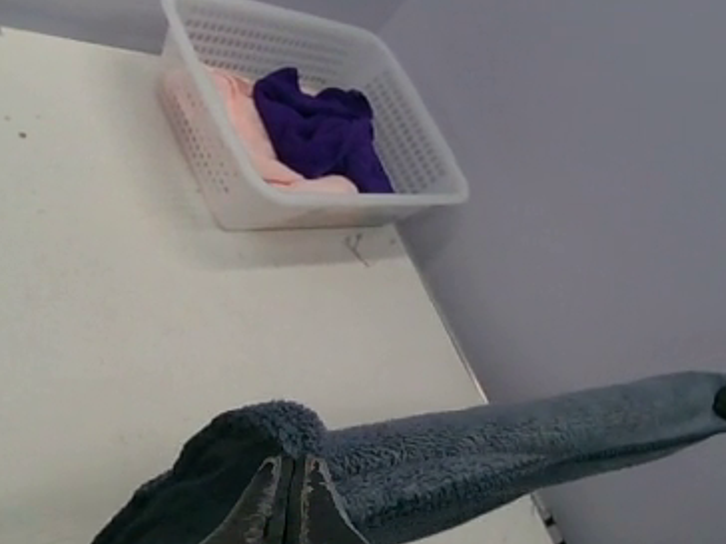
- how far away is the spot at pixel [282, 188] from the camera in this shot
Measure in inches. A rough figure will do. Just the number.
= 32
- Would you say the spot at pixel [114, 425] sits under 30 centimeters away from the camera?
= no
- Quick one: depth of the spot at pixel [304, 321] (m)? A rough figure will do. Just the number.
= 0.79
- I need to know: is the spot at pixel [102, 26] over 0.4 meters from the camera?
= yes
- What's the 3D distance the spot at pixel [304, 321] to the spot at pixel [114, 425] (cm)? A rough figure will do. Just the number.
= 25
